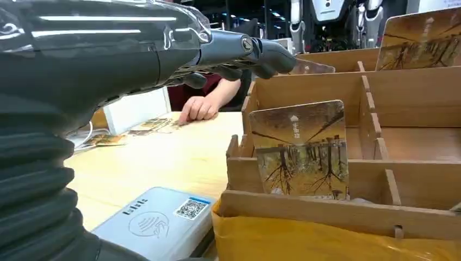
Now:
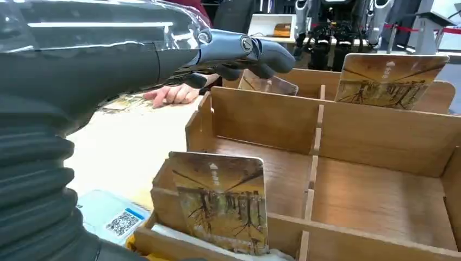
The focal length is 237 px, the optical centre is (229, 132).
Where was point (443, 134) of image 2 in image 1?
out of view
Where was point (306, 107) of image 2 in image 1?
[348, 82]
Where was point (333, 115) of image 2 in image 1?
[376, 85]
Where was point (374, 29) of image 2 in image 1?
[369, 40]
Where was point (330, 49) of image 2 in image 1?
hidden
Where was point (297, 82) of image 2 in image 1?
[332, 64]
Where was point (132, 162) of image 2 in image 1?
[172, 171]
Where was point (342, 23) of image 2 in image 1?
[337, 39]
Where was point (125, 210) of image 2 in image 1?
[189, 198]
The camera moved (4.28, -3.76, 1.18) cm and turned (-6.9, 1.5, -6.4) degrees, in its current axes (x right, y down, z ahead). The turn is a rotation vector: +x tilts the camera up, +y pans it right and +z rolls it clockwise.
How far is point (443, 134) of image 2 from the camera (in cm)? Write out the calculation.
Match in image 1: out of view, so can't triangulate
Depth by eye ≈ 16.4 cm
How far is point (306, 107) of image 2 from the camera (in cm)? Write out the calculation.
Match in image 1: (348, 82)
Lens distortion: small
With the camera's turn undone = (348, 82) rotated by (6.9, -1.5, 6.4) degrees = (350, 66)
Parallax in x = 350 − 306 = 44 px
Pixels from centre = 350 − 229 = 121 px
Depth = (focal length × move right − pixels from centre × move ahead) / parallax = (237 × 4.28 − 121 × 1.18) / 44 = (1014.36 − 142.78) / 44 = 871.58 / 44 = 19.8 cm
